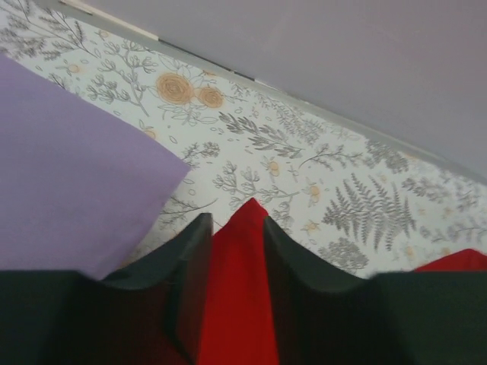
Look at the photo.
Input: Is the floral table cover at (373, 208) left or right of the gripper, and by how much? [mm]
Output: right: 174 millimetres
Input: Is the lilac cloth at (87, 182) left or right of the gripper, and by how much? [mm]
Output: left: 119 millimetres
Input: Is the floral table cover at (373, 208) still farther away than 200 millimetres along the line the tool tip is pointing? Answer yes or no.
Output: no
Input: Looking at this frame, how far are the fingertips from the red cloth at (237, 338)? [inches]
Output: 5.9 inches
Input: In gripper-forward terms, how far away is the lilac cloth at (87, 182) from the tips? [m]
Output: 0.070 metres
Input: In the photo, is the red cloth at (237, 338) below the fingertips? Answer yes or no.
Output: yes
